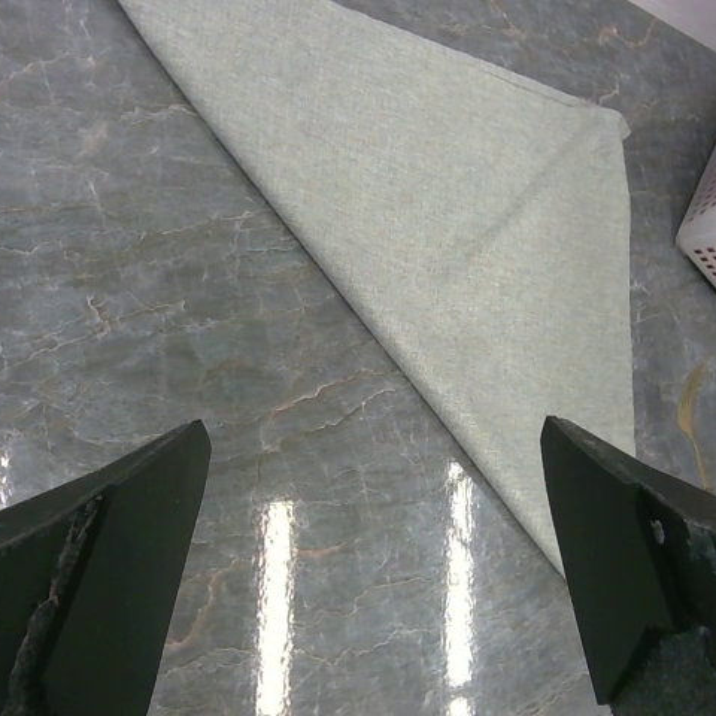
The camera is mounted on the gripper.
<question>the beige-grey cloth at (x=452, y=190) less than 200 millimeters from the end effector fingertips
(yes/no)</question>
<answer>No</answer>
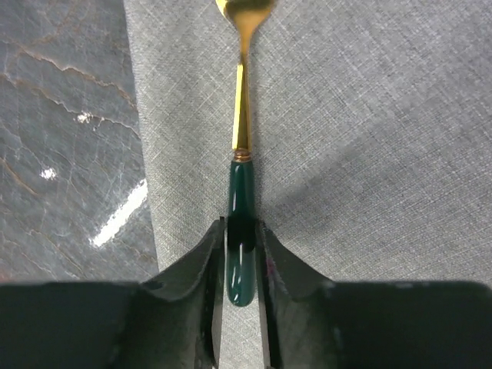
<question>the thick bulge at (x=240, y=274) less than 50 millimeters from the end effector fingertips
(yes/no)</question>
<answer>Yes</answer>
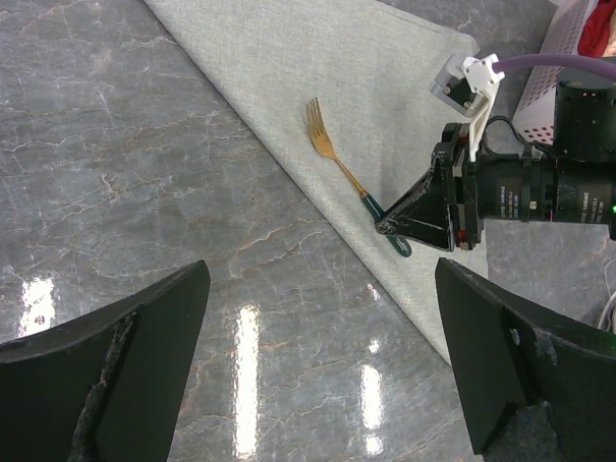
<question>the beige-grey cloth at (x=280, y=40) less than 200 millimeters from the end effector fingertips
(yes/no)</question>
<answer>No</answer>
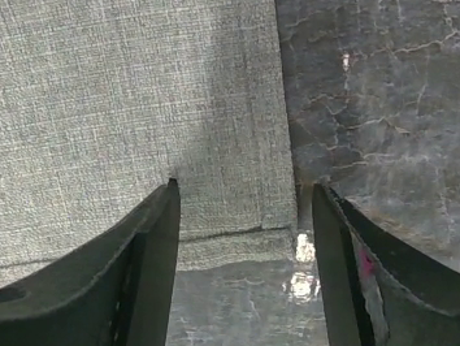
<question>the beige-grey cloth at (x=60, y=34) less than 120 millimeters from the end effector fingertips
(yes/no)</question>
<answer>Yes</answer>
